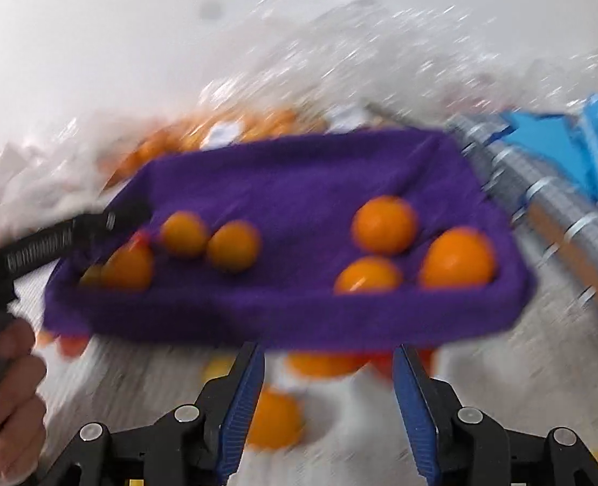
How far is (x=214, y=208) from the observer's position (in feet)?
1.002

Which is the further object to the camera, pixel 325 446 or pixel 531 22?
pixel 531 22

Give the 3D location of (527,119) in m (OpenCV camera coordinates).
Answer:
(0.228, -0.132, 0.262)

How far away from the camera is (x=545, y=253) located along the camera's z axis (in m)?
0.186

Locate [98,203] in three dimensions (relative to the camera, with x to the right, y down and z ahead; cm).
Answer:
(-27.4, -5.7, 39.1)

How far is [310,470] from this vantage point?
5.04 inches

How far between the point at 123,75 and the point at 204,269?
441mm

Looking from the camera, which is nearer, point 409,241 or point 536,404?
point 536,404

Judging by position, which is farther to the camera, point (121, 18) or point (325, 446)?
point (121, 18)

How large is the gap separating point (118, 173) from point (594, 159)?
0.556 metres

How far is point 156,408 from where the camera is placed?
166 mm

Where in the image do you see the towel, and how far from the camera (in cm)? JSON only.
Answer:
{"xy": [300, 185], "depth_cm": 30.5}

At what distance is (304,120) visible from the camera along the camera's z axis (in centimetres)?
37.9

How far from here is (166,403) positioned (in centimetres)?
16.8

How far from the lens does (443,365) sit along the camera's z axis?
0.508 ft

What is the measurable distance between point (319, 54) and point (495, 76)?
233mm

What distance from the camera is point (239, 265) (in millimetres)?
221

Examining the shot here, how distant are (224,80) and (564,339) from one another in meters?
0.486
